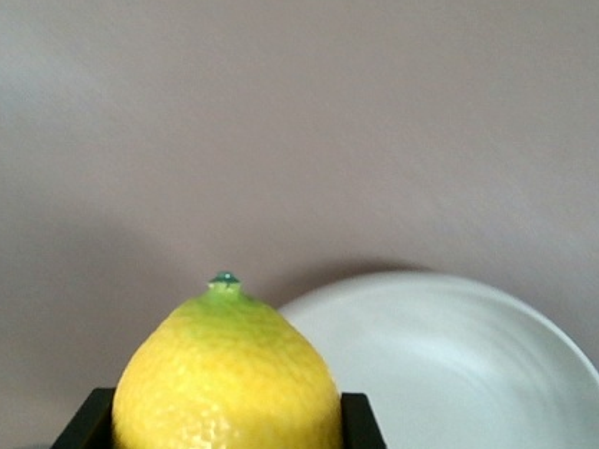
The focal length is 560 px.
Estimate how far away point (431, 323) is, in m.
0.240
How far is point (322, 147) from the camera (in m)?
0.243
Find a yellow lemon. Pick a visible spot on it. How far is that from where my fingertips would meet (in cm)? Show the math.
Where the fingertips would meet: pixel (229, 433), depth ≈ 16.4 cm
Yellow lemon: pixel (227, 425), depth ≈ 12.4 cm
Forward = object depth − fingertip depth = 12.4 − 16.4 = -4.0 cm
Right of the fingertips ≈ 0.2 cm
Down from the fingertips ≈ -1.7 cm
Straight-line distance = √(forward² + right² + down²) = √((-4.0)² + 0.2² + (-1.7)²) = 4.4 cm
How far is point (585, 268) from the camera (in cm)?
25.1
